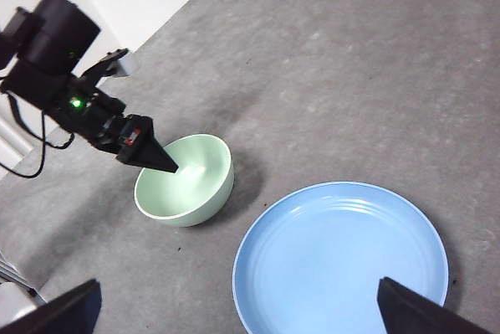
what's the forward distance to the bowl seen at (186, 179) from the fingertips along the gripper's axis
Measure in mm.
406
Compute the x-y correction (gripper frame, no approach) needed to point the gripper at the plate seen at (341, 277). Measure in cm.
10.0 to the right; 13.2 down
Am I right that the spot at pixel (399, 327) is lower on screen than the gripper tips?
yes
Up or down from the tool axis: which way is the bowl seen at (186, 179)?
down
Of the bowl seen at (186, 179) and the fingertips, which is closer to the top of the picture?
the bowl seen at (186, 179)
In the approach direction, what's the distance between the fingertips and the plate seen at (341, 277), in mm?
212
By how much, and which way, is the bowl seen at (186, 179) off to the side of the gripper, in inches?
2.9 to the left
